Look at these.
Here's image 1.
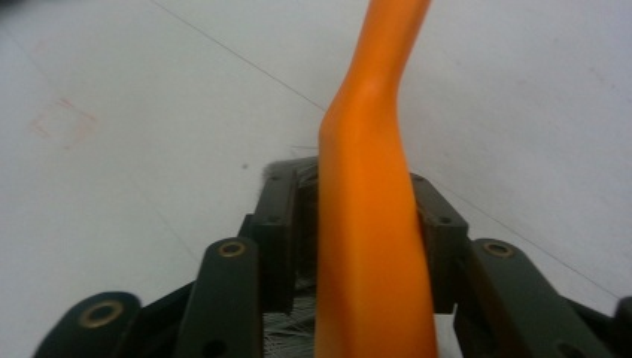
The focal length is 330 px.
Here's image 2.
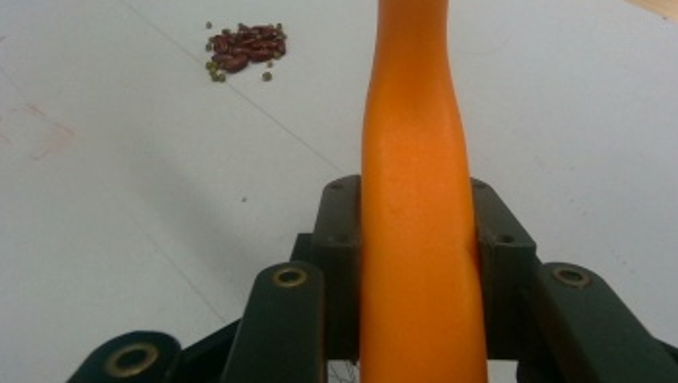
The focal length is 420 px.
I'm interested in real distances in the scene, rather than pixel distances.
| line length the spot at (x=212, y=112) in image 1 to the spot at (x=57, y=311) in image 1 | 0.118 m. |
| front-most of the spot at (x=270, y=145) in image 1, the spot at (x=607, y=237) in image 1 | The spot at (x=607, y=237) in image 1. |
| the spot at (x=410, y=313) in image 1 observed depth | 0.067 m. |
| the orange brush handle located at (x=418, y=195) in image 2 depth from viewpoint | 0.087 m. |
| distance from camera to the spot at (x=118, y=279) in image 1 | 0.146 m. |
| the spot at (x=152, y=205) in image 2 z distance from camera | 0.218 m. |
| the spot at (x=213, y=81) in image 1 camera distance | 0.190 m. |
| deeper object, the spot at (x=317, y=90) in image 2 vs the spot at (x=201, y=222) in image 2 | The spot at (x=317, y=90) in image 2. |
